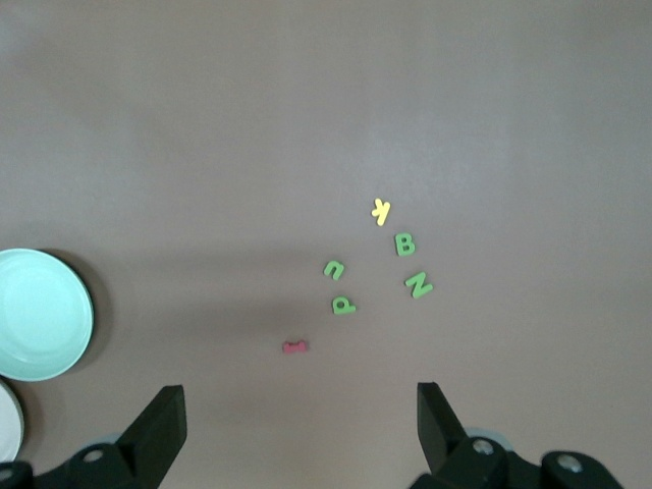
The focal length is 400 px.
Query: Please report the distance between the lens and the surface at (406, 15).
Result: roughly 53.8 cm
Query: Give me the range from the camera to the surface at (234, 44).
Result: roughly 55.0 cm
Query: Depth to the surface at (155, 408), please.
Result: roughly 12.9 cm
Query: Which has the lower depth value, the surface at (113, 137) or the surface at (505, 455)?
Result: the surface at (505, 455)
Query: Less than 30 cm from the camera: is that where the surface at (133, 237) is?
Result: no
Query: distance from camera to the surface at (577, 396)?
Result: roughly 58.7 cm
